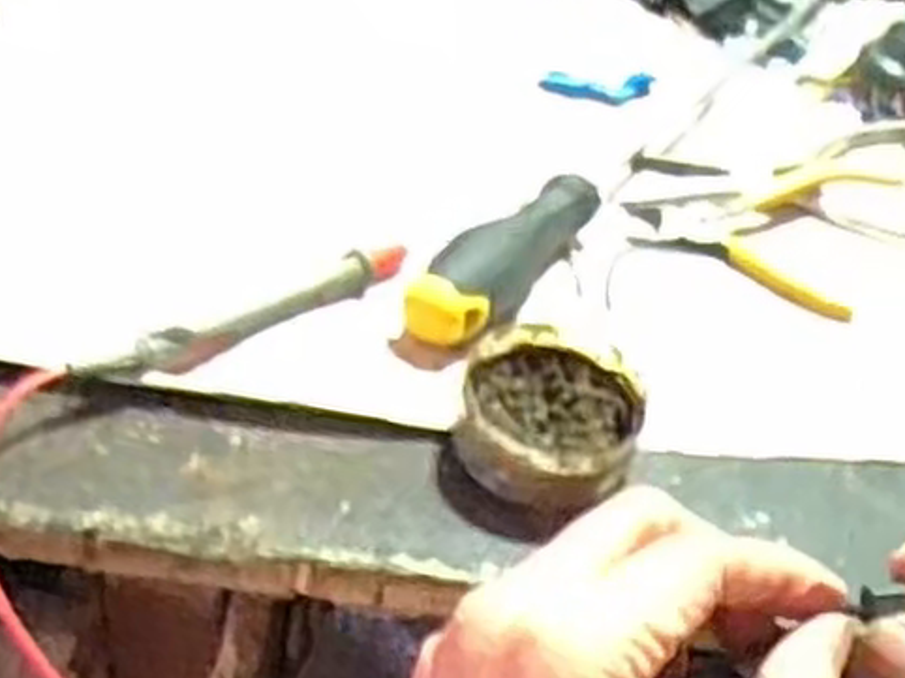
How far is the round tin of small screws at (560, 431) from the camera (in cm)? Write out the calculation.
Endpoints: (454, 425), (644, 425)
True size ≈ 5.6 cm
Size in the image = 644 - 454 = 190 px
Focal length ≈ 1360 px
Distance = focal length × true size / size in the image = 1360 × 5.6 / 190 = 40.1 cm
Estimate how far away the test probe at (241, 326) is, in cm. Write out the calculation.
Endpoints: (66, 378), (403, 245)
True size ≈ 11.3 cm
Size in the image = √((403 - 66)² + (378 - 245)²) = 362 px
Distance = focal length × true size / size in the image = 1360 × 11.3 / 362 = 42.5 cm
